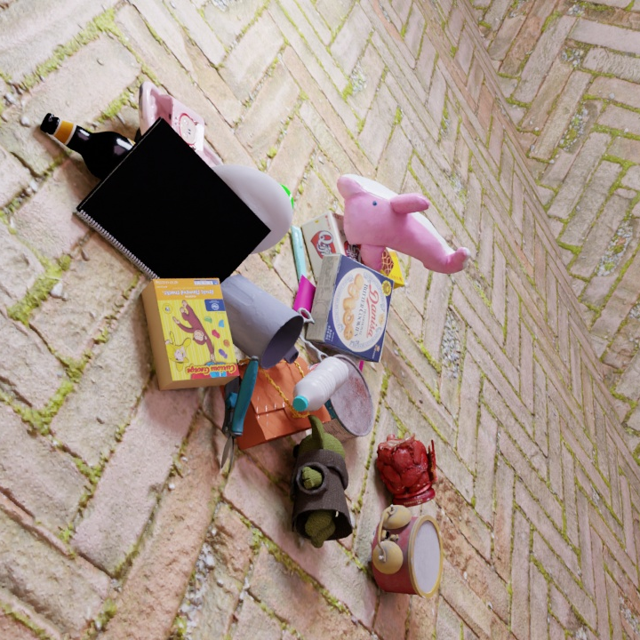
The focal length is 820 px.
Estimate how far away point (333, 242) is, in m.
1.420
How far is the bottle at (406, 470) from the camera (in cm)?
130.3
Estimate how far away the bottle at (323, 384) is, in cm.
109.3
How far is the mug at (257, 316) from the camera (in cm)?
107.0
